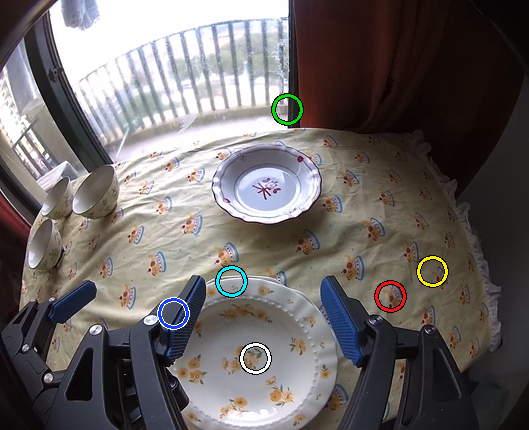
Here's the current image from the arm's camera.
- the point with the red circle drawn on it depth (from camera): 9.7 inches
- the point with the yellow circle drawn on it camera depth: 10.1 inches
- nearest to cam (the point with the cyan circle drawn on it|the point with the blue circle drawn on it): The point with the blue circle drawn on it
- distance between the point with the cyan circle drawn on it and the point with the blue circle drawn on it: 6.1 inches
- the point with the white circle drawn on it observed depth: 8.0 inches
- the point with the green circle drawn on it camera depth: 22.9 inches
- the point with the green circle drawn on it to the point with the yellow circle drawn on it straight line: 23.7 inches
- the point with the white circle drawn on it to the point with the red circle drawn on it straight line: 8.2 inches
